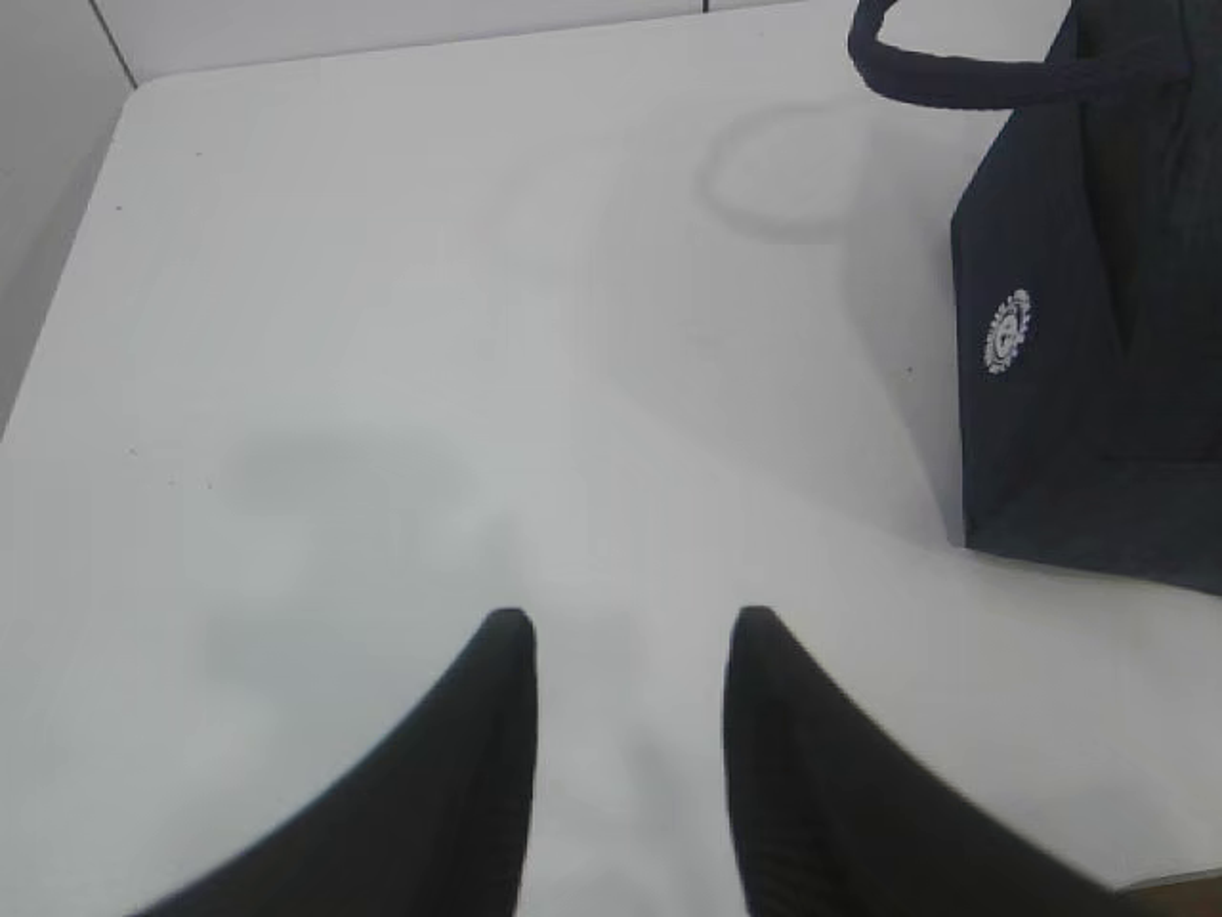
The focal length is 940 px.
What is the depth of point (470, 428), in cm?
45.1
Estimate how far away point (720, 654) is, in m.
0.374
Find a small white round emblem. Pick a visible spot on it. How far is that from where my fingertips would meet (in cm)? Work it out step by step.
Where the fingertips would meet: pixel (633, 704), depth ~ 12.0 cm
Small white round emblem: pixel (1007, 333), depth ~ 37.0 cm
Forward = object depth - fingertip depth = 37.0 - 12.0 = 25.0 cm
Right of the fingertips ~ 15.2 cm
Down from the fingertips ~ -7.2 cm
Straight-line distance = sqrt(forward**2 + right**2 + down**2) = sqrt(25.0**2 + 15.2**2 + (-7.2)**2) = 30.1 cm
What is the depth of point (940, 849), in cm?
6.9
